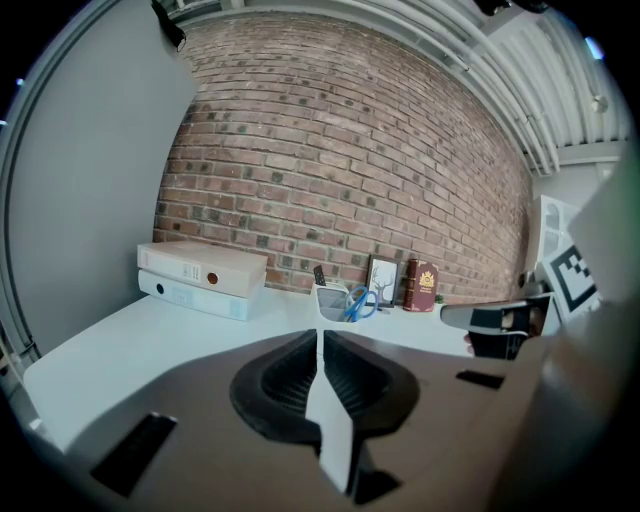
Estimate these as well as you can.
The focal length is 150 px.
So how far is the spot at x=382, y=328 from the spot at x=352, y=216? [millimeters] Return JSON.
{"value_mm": 407}
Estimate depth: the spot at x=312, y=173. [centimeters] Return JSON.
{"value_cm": 51.2}
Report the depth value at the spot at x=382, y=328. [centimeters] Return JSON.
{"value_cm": 42.1}
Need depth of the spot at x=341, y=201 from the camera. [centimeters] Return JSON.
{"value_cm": 54.6}
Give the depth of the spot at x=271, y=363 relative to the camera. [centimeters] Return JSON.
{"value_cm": 6.3}
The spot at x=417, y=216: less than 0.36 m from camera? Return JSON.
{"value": false}
